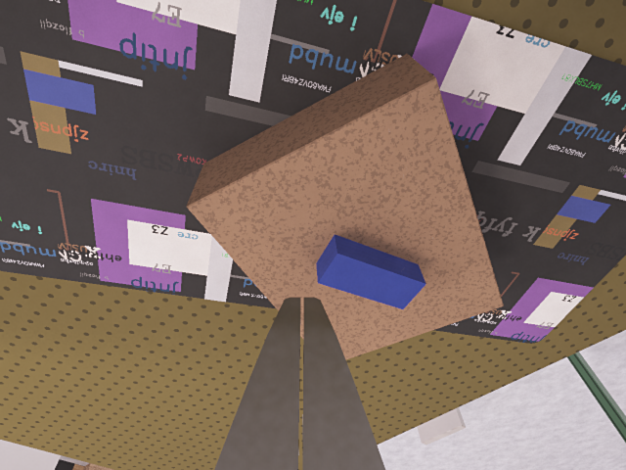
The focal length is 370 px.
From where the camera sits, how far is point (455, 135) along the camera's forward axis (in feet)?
0.833

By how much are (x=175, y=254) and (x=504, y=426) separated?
8.916 feet

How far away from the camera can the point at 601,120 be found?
25.2cm

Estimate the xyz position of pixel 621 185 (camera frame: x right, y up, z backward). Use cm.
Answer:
(23.9, 3.8, -28.5)

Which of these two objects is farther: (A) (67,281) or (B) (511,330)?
(B) (511,330)

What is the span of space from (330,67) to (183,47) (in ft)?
0.283

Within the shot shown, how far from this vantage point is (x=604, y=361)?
76.74 inches

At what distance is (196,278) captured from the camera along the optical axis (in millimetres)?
323

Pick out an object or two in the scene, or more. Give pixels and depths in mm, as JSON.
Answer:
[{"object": "box", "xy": [361, 192], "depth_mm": 211}, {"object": "block", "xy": [369, 272], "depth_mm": 225}]

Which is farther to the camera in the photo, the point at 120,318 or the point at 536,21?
the point at 120,318

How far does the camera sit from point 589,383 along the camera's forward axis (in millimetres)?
1472

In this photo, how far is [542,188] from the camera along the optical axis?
0.929 feet

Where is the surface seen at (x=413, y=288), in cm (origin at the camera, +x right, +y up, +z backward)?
(6.4, -3.4, -23.5)

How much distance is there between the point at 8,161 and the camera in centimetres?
25.0

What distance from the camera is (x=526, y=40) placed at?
8.64 inches

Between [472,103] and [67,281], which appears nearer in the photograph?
[472,103]

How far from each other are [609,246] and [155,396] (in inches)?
19.51

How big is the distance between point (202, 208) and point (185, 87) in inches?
3.06
